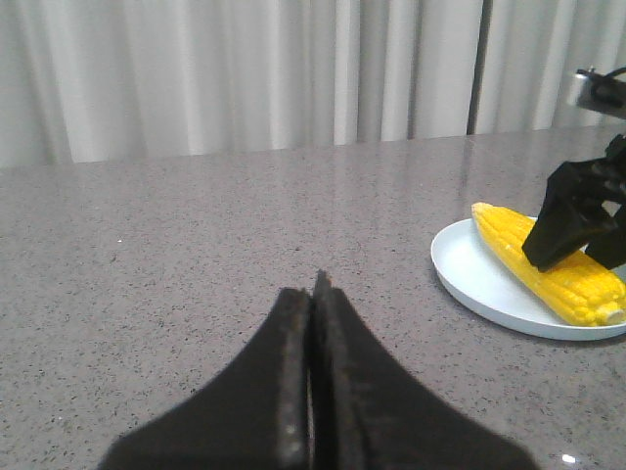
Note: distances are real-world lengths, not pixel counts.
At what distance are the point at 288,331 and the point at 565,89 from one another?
93.8 cm

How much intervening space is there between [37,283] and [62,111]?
0.367 m

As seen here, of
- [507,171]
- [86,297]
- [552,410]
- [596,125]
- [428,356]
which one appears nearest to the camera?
[552,410]

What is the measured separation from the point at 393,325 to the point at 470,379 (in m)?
0.072

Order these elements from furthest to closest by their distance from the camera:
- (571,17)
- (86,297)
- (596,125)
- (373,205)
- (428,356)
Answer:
(596,125)
(571,17)
(373,205)
(86,297)
(428,356)

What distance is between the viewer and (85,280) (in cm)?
44.4

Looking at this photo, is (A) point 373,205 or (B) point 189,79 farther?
(B) point 189,79

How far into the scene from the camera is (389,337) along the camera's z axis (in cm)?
36.8

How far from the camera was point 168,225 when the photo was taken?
1.784 ft

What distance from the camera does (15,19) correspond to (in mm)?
666

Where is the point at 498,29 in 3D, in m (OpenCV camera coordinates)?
(0.304, -0.301, 0.796)

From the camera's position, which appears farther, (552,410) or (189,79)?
(189,79)

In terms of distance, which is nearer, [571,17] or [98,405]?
[98,405]

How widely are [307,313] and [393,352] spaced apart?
26.6 cm

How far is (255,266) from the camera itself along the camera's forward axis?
1.512 feet

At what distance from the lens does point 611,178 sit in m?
0.320

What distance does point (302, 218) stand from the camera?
555 millimetres

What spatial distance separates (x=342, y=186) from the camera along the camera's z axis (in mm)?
647

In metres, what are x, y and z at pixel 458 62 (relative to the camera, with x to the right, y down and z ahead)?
(0.241, -0.252, 0.805)

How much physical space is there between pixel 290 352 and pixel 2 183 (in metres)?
0.726

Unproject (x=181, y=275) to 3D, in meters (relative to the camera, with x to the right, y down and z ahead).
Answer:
(-0.124, 0.058, 0.448)

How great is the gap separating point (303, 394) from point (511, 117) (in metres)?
0.909

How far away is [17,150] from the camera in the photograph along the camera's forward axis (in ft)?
2.372
